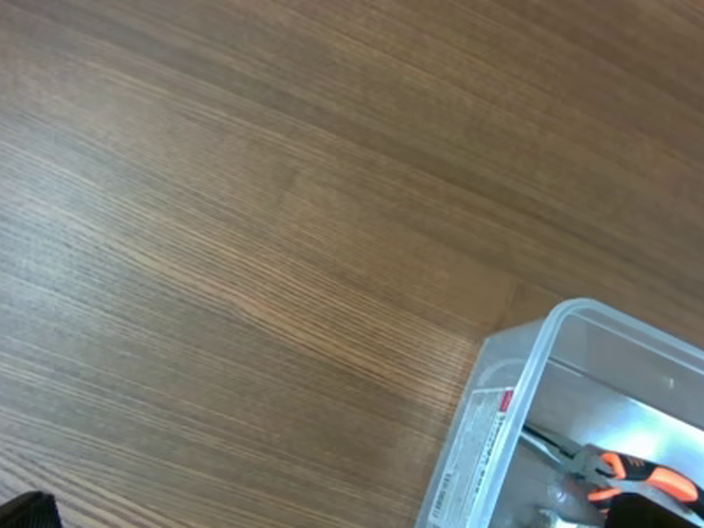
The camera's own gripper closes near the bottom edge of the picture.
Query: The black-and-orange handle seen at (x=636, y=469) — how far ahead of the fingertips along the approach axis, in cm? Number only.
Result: 21.7
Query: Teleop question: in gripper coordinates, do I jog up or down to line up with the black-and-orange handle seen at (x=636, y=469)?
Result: down
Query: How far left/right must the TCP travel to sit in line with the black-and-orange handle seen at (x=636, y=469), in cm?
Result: right: 19.3
